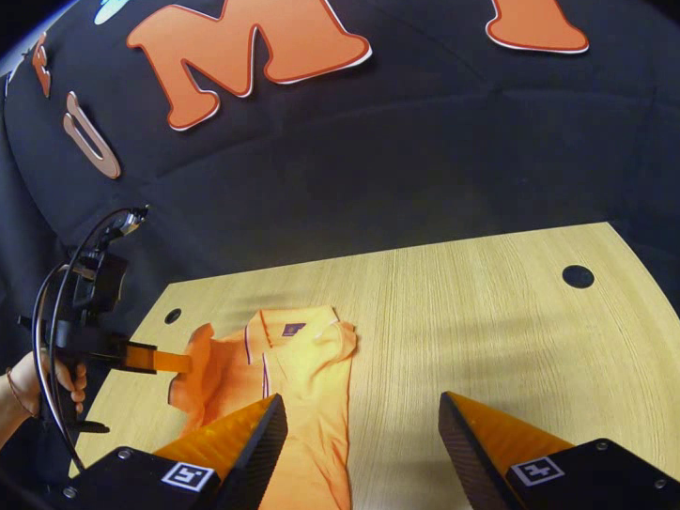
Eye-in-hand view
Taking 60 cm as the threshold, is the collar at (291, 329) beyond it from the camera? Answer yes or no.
No.

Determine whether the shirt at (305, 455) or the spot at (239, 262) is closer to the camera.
The shirt at (305, 455).

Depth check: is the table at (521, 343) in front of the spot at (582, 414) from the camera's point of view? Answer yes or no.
No.

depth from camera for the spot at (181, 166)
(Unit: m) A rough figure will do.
0.49 m.

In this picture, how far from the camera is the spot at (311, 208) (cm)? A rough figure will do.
53 cm.

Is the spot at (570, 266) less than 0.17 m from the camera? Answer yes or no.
No.

